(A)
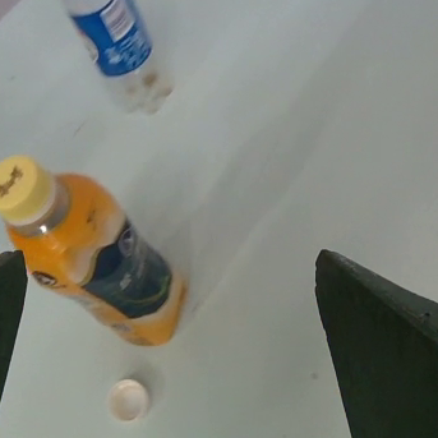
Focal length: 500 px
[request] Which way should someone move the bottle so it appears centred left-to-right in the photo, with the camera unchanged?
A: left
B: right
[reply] B: right
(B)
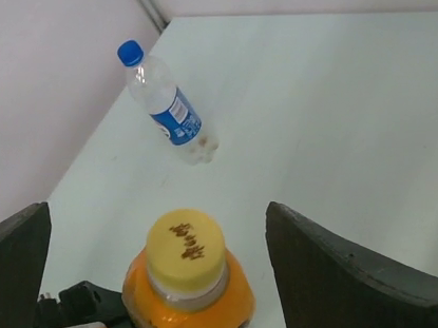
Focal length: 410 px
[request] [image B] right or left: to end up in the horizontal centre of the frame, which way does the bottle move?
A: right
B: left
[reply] A: right
